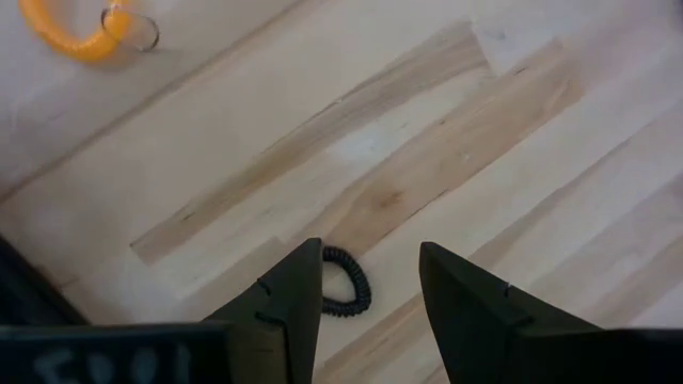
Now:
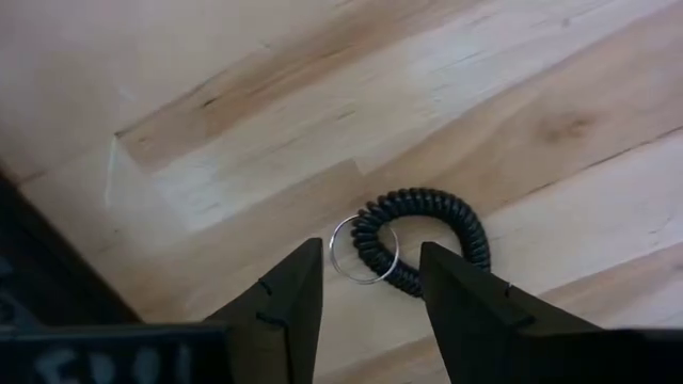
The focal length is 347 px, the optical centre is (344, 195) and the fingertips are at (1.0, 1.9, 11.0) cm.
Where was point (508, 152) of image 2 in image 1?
[362, 217]
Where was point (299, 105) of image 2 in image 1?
[240, 211]
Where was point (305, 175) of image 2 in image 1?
[248, 251]
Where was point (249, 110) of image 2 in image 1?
[211, 218]
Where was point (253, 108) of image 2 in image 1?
[213, 216]
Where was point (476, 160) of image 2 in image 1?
[345, 225]
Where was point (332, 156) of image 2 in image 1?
[262, 237]
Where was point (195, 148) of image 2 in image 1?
[180, 245]
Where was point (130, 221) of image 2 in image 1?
[138, 300]
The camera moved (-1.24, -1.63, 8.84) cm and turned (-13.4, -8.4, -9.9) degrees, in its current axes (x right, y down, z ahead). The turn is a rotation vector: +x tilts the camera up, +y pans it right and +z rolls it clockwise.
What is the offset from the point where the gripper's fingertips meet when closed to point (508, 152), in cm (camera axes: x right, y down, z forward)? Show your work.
Same point in image 1: (362, 217)
Lens distortion: small
Corrected for the turn = (362, 217) rotated by (13.4, 8.4, 9.9) degrees = (417, 143)
Shift in x = 417 - 508 = -91 px
Pixels from centre = 417 - 344 = 73 px
Depth = (focal length × move right - pixels from centre × move ahead) / shift = (347 × (-1.24) - 73 × 8.84) / (-91) = (-430.28 - 645.32) / (-91) = -1075.6 / (-91) = 11.8 cm
Right of the camera = (x - centre x) × depth / focal length = (508 - 344) × 11.8 / 347 = 5.6 cm
Down from the camera = (y - centre y) × depth / focal length = (152 - 195) × 11.8 / 347 = -1.5 cm
Offset = (right, down, depth) - fingertips = (5.6, -1.5, 11.8) - (1.0, 1.9, 11.0) = (4.6, -3.4, 0.8) cm
Between the fingers? no
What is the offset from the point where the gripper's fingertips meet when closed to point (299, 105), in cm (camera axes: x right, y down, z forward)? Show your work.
Same point in image 1: (240, 211)
Lens distortion: small, but the shift is too small to rely on once the turn is undone
Estimated depth ≈ 11.0 cm
Right of the camera = (x - centre x) × depth / focal length = (299 - 344) × 11.0 / 347 = -1.4 cm
Down from the camera = (y - centre y) × depth / focal length = (105 - 195) × 11.0 / 347 = -2.9 cm
Offset = (right, down, depth) - fingertips = (-1.4, -2.9, 11.0) - (1.0, 1.9, 11.0) = (-2.4, -4.8, 0.0) cm
Between the fingers? no
